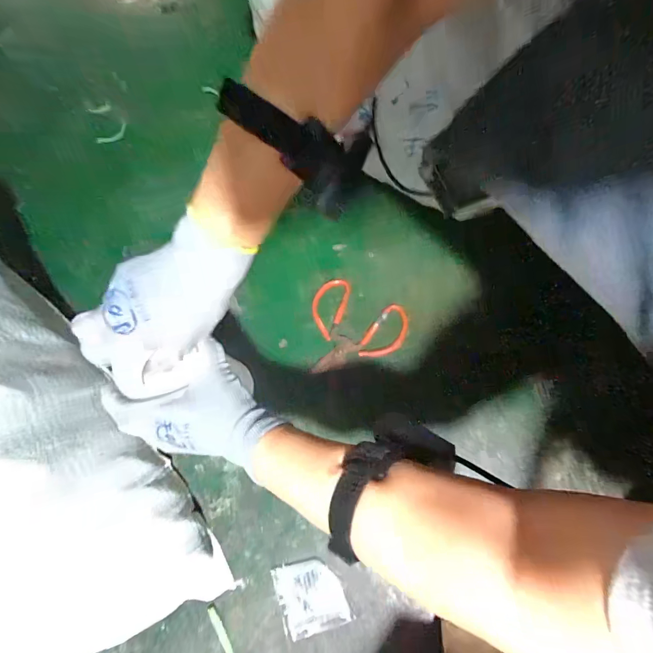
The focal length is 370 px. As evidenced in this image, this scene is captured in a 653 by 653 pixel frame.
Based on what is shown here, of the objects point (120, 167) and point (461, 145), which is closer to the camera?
point (461, 145)

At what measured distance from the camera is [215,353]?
362mm

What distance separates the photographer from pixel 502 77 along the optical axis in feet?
0.69

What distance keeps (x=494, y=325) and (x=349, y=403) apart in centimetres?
24.4

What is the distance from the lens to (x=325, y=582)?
447mm

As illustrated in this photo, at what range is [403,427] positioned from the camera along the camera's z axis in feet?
1.67

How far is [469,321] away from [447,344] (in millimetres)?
47

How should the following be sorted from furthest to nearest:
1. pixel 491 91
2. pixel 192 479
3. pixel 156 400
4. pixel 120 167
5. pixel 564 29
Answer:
pixel 120 167, pixel 192 479, pixel 156 400, pixel 491 91, pixel 564 29

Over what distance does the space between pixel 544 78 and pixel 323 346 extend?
0.42m

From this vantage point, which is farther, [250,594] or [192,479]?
[192,479]

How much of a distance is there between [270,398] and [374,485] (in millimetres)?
312

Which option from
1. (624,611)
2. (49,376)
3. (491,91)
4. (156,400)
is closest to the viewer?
(624,611)

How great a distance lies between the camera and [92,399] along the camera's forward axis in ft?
1.56

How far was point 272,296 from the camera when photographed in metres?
0.57

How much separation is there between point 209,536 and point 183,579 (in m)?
0.05

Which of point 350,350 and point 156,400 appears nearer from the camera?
point 156,400

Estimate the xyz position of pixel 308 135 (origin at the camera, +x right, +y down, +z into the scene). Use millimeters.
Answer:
(-11, -125, 243)

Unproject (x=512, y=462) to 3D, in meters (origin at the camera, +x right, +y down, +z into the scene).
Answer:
(0.250, 0.183, 0.474)

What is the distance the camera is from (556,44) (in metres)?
0.19

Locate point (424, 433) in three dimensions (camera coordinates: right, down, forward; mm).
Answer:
(137, 148, 499)

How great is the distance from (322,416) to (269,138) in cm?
38.0

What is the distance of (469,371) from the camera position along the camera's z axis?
0.53 meters

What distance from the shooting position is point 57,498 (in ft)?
1.23
